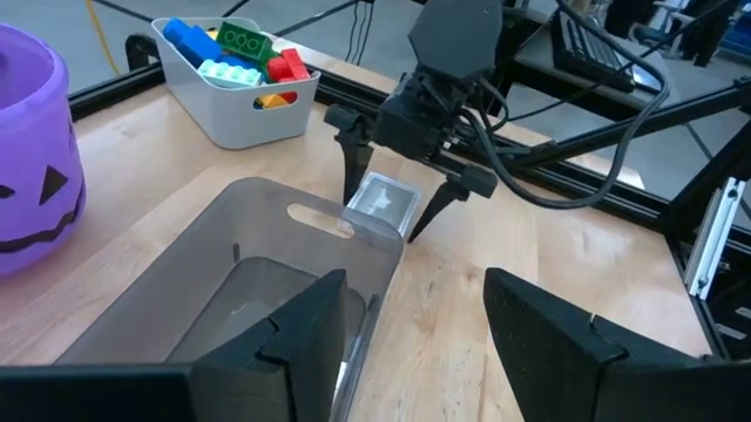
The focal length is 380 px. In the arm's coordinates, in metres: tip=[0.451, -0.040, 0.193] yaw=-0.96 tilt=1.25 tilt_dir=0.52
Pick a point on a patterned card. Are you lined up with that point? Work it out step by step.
Patterned card: at (381, 203)
Where the gripper would land if lowered vertically: below the picture
Offset right in the picture ≈ 0.039 m
Offset up in the picture ≈ 0.260 m
Picture right, in the arm's axes = (cos(yaw), sin(yaw)) = (cos(-0.96), sin(-0.96)) = (0.574, -0.819)
Picture up, in the arm's axes = (-sin(yaw), cos(yaw)) = (0.819, 0.574)
Move = offset right * picture right + offset up * picture up = 0.039 * (0.574, -0.819) + 0.260 * (0.819, 0.574) = (0.235, 0.117) m
New position = tip + move = (0.451, -0.040) + (0.235, 0.117) = (0.686, 0.077) m
Distance to move = sqrt(0.235^2 + 0.117^2) = 0.263 m
Lined up (within 0.02 m)? 0.263 >= 0.02, so no
